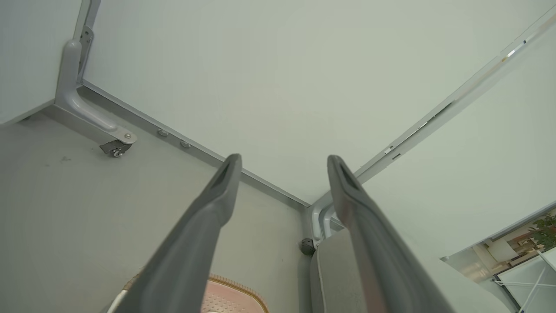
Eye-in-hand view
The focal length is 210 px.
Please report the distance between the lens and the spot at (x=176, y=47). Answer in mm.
around 545 mm
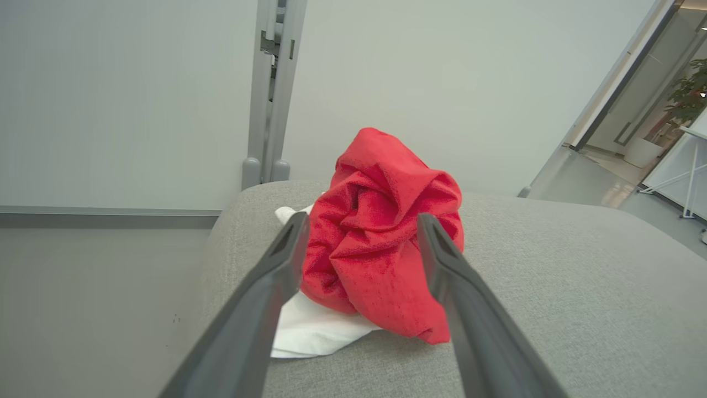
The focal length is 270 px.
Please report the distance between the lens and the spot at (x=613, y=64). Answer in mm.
around 755 mm
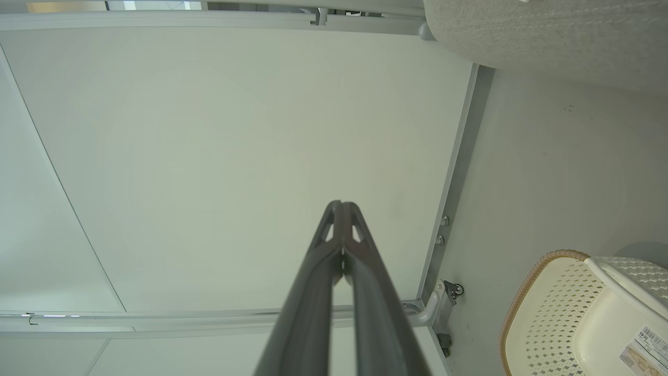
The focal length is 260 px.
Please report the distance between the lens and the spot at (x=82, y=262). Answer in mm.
around 599 mm
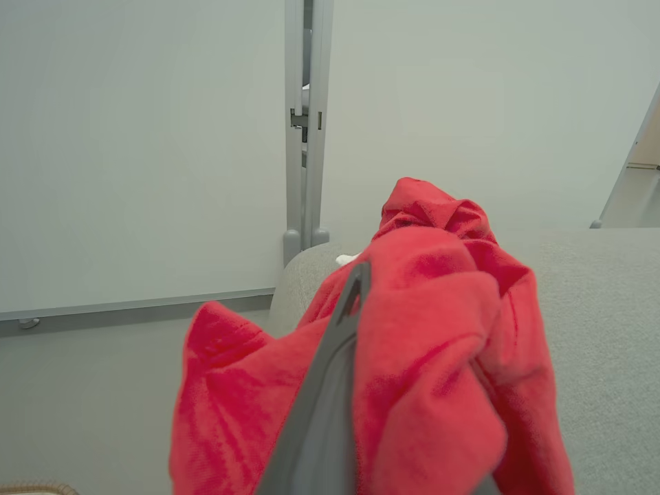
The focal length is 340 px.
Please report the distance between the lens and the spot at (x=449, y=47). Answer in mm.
around 638 mm
